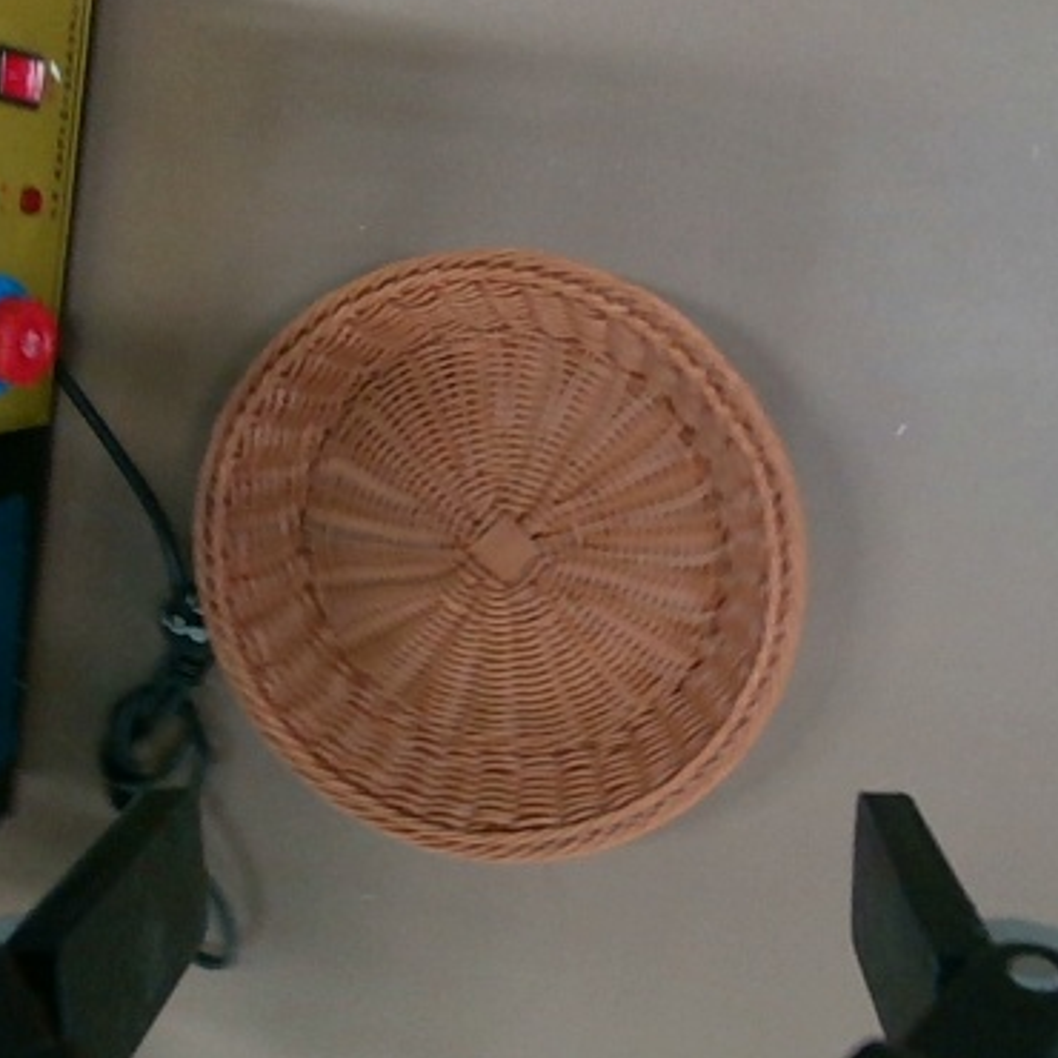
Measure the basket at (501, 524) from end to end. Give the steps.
Real span ~ 28.9 cm
Endpoints: (500, 253), (500, 859)
Span in the image = 859 - 253 = 606 px
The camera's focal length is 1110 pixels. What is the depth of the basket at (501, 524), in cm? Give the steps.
Depth = focal length * real span / span in the image = 1110 * 28.9 / 606 = 52.9 cm
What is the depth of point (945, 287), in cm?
52.4
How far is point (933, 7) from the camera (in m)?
0.51
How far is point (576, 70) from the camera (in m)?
0.53
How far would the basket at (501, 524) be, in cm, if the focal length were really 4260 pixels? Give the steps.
Depth = focal length * real span / span in the image = 4260 * 28.9 / 606 = 203.2 cm
